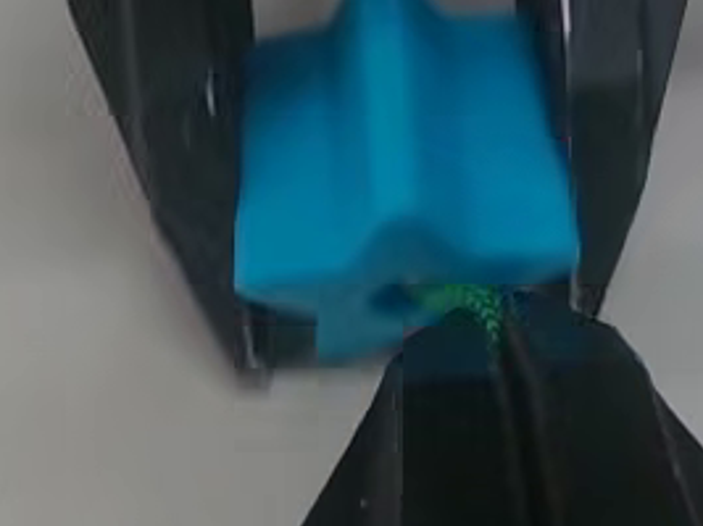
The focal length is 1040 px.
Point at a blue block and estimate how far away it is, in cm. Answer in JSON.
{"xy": [406, 164], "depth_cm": 9.0}
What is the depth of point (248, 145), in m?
0.101
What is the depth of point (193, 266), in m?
0.099
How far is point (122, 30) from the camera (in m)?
0.098
